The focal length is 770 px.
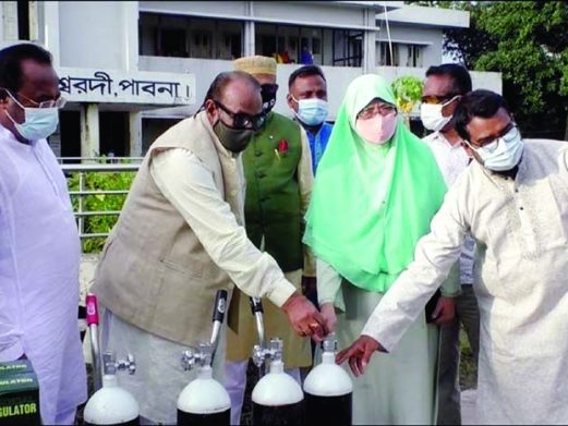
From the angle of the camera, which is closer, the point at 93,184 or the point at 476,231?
the point at 476,231

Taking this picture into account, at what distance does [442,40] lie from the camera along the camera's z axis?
1467 centimetres

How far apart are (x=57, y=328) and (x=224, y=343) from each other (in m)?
0.57

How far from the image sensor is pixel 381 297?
2.49 meters

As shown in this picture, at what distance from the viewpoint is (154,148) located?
246cm

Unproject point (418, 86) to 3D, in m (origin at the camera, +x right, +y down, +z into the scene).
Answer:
(2.36, -2.22, 13.46)

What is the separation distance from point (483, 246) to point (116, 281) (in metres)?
1.19

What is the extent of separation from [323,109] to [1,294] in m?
2.01

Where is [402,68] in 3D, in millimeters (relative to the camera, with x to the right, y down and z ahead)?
(2725, -3323, 17564)

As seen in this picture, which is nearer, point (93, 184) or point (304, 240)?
point (304, 240)

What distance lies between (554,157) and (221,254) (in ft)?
3.32

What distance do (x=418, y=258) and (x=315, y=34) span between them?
18.4 m

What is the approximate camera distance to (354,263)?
2462 mm

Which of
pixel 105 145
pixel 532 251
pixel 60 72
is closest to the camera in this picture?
pixel 532 251

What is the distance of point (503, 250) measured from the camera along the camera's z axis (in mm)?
2125

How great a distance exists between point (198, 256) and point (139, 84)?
40.8 ft

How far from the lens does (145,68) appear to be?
51.9 feet

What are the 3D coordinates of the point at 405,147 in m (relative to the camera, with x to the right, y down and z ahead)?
(0.40, -0.22, 2.53)

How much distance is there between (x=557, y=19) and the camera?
21.1ft

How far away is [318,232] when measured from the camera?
2.59m

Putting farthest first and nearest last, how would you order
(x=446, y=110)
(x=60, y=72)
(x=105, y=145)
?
(x=105, y=145) → (x=60, y=72) → (x=446, y=110)

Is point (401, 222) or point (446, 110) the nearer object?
point (401, 222)

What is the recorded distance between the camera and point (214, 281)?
96.9 inches
